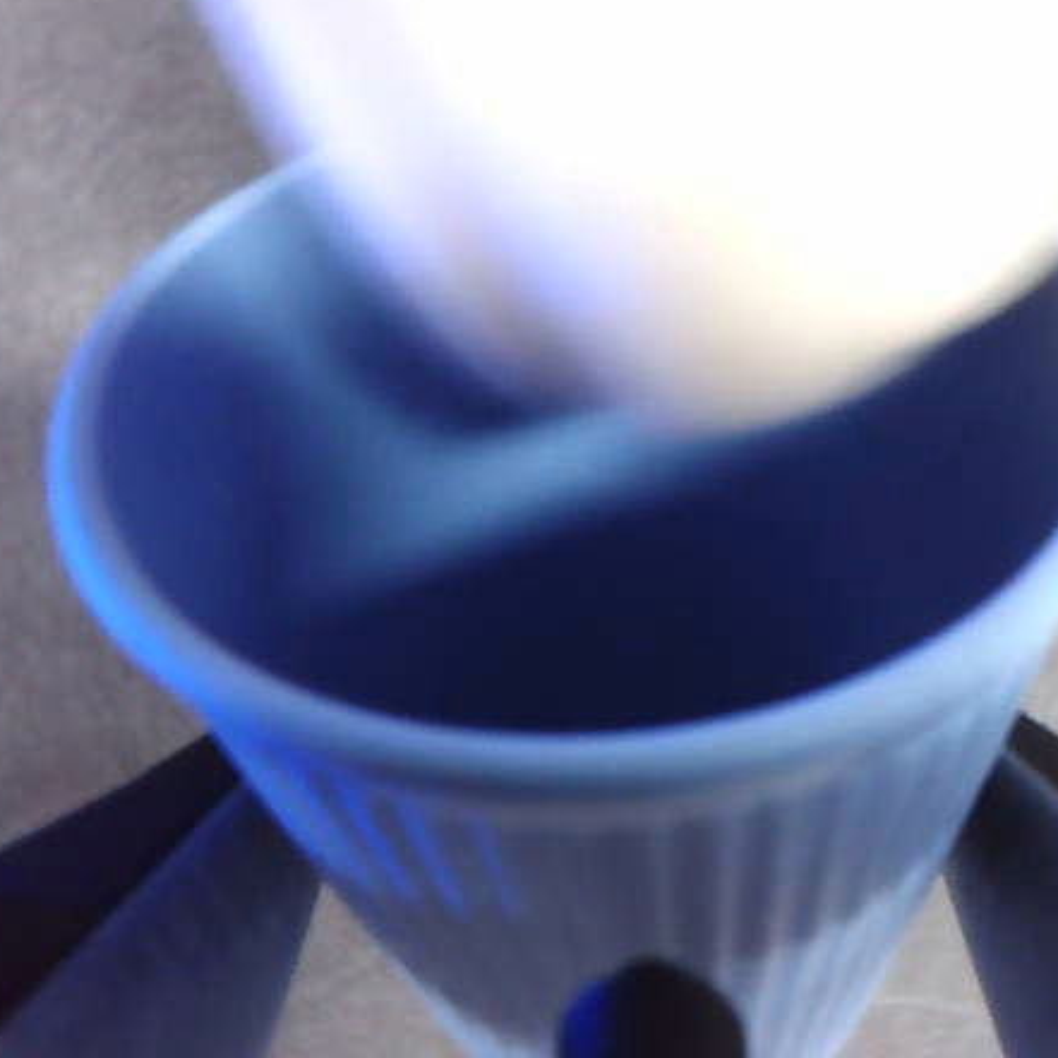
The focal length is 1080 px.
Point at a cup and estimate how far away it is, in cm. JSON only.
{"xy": [593, 692], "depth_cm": 14.2}
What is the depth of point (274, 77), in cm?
18.8
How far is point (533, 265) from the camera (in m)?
0.103
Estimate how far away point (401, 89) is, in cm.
9.5
